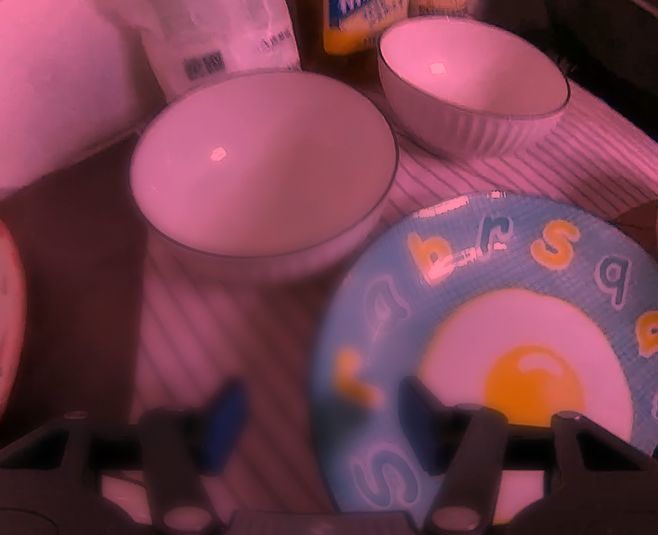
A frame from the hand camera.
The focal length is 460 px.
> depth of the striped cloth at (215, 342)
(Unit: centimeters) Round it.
21
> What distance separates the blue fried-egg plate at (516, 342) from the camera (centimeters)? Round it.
21
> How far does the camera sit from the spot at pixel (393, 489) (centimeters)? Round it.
16
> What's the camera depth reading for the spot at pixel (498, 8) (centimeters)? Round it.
43
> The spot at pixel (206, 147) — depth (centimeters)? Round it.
22
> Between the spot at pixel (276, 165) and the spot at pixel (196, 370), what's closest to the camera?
spot at pixel (196, 370)
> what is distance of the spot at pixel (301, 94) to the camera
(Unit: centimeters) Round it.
22
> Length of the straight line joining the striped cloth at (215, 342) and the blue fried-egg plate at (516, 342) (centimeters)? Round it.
14
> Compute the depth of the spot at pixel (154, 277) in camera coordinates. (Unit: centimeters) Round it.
23
